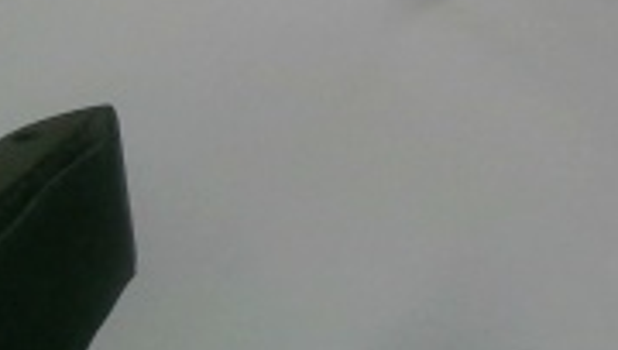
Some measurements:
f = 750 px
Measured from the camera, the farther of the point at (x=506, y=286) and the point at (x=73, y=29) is the point at (x=73, y=29).
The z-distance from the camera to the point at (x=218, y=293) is 20.5 cm.
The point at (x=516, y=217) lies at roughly 22.2 cm from the camera.
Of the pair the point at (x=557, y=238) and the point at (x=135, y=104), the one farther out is the point at (x=135, y=104).
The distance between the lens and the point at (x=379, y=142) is 24.9 cm.
